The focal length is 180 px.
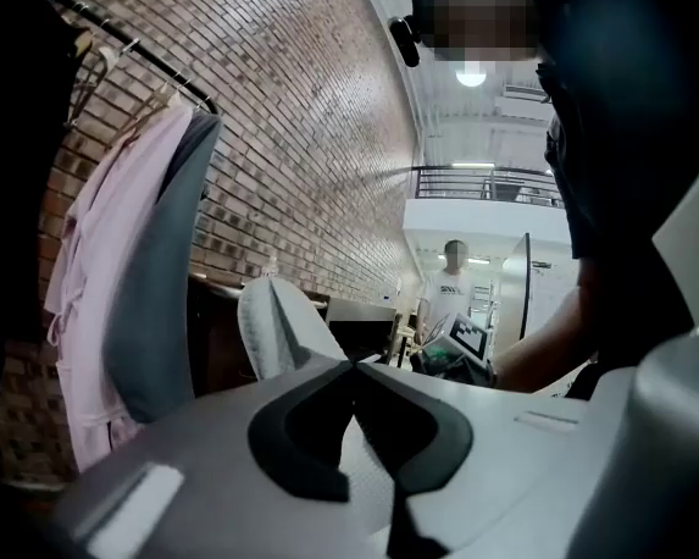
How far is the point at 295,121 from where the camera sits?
83.1cm

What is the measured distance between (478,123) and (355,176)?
14.486 feet

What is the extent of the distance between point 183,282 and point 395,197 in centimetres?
280.6

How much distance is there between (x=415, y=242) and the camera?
355.5 cm

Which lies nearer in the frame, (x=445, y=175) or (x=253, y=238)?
(x=253, y=238)

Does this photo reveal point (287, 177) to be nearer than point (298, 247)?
Yes

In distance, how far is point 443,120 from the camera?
330.6cm

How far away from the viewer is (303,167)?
3.169 ft

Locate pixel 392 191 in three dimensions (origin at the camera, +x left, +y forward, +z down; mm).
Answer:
(-596, 2386, -1242)

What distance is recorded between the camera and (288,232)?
96.8 centimetres

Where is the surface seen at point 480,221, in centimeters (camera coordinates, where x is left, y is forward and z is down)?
(-210.2, 251.5, -93.1)

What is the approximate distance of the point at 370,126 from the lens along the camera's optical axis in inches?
62.66

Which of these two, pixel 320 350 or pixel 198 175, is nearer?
pixel 320 350

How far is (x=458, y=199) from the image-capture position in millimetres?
2720

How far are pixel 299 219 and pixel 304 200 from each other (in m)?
0.12

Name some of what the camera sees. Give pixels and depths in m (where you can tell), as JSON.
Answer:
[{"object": "brick wall", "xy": [316, 111], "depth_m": 0.939}, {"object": "white shirt", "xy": [454, 288]}, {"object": "grey garment", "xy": [157, 270]}]

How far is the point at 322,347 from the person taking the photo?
191 millimetres

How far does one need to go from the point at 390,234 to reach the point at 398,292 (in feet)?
4.31
